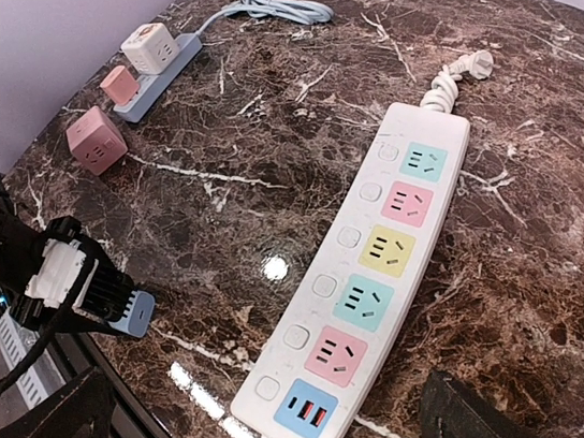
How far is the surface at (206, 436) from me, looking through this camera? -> approx. 25.5 cm
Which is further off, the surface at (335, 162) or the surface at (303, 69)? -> the surface at (303, 69)
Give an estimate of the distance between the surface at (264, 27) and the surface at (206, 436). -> approx. 53.1 cm
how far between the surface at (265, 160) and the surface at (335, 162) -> approx. 7.4 cm
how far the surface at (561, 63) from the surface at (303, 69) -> approx. 32.3 cm
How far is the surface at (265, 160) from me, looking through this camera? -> approx. 37.4 cm
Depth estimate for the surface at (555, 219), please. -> approx. 25.9 cm
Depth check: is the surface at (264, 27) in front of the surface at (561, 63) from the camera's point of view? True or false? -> false
